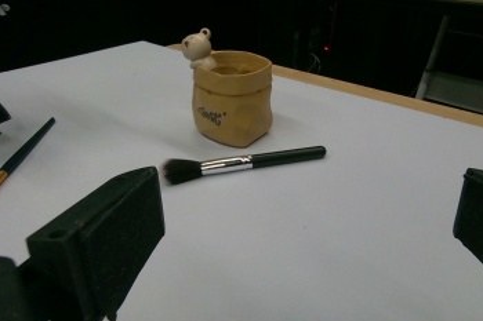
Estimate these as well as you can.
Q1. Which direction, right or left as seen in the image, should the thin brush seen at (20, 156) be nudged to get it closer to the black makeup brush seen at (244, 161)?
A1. right

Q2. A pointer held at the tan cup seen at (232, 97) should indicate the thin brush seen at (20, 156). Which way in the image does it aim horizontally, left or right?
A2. left

